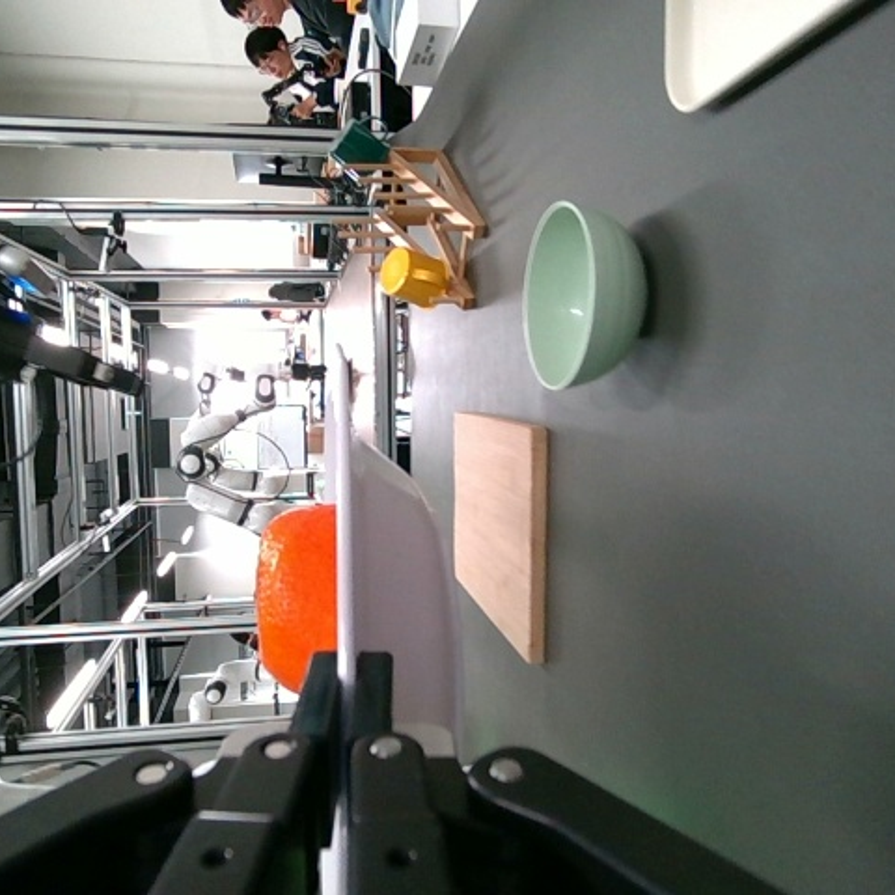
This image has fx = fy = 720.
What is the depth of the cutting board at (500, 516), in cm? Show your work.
Physical span ~ 24.4 cm
Edges: (500, 418), (500, 631)
Span in the image = 631 - 418 = 213 px
Distance = focal length * physical span / span in the image = 720 * 24.4 / 213 = 82.5 cm
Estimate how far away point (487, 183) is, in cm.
88.1
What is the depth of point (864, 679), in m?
0.317
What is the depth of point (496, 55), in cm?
82.6
